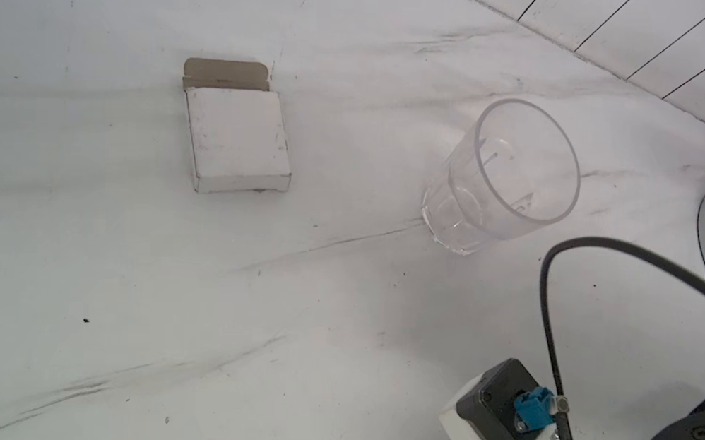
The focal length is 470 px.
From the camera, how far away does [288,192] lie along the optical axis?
34.0cm

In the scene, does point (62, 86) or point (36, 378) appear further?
point (62, 86)

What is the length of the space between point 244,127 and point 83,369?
169 millimetres

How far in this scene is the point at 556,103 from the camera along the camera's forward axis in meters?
0.479

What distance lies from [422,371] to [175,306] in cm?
17.3

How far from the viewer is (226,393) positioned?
0.278m

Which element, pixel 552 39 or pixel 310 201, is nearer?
pixel 310 201

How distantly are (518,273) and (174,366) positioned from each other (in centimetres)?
27.4

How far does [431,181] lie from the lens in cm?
39.1

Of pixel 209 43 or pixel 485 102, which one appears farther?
pixel 485 102

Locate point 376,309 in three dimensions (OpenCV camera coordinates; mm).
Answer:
(18, 61, 334)

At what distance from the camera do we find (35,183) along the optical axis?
0.280m

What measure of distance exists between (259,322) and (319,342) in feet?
0.138

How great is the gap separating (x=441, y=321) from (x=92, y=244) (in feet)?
0.786

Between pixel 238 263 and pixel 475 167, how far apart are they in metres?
0.160

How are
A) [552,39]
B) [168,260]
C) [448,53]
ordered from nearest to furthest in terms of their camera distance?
[168,260] < [448,53] < [552,39]

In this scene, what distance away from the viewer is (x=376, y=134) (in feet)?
1.265

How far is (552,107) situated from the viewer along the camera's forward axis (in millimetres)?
475

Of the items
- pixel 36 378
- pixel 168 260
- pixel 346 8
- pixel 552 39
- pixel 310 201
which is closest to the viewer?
pixel 36 378

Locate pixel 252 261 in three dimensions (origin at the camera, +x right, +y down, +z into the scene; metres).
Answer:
(-0.066, 0.027, 0.312)

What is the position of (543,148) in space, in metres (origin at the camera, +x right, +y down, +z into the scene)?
(0.133, -0.044, 0.340)

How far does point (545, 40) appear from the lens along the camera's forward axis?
1.642 feet

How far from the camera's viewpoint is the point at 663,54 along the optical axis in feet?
1.716
